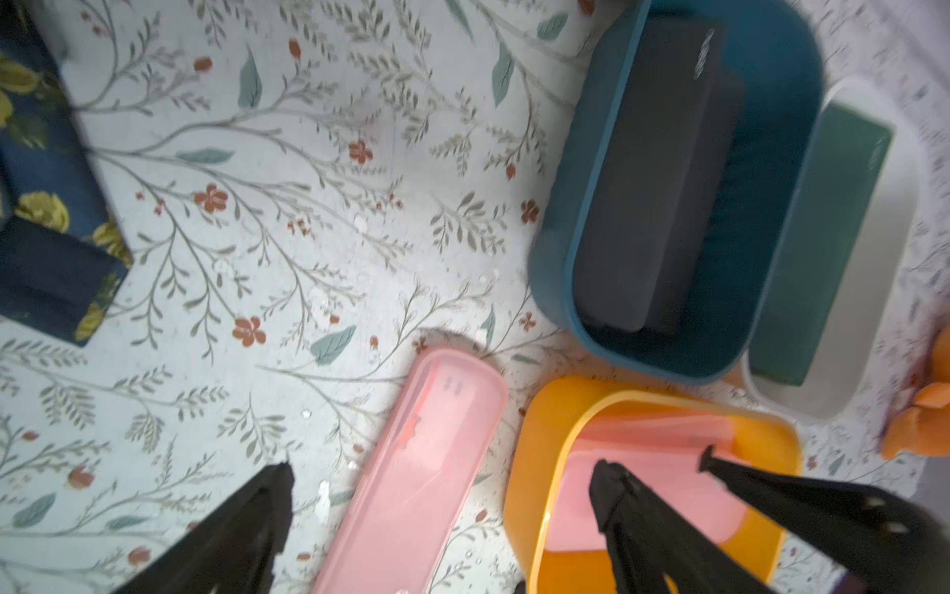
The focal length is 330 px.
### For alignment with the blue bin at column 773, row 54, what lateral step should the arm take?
For the blue bin at column 773, row 54: 22.6 centimeters right.

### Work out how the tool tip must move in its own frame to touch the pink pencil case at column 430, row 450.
In the end effector's own frame, reaching the pink pencil case at column 430, row 450 takes a move of 1.5 centimeters left, 10.6 centimeters down and 9.7 centimeters forward.

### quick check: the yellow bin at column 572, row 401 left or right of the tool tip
For the yellow bin at column 572, row 401, it's right.

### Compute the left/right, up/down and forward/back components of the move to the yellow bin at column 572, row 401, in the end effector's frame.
The hand-frame displacement from the fingertips to the yellow bin at column 572, row 401 is 8.2 centimeters right, 7.5 centimeters down and 10.9 centimeters forward.

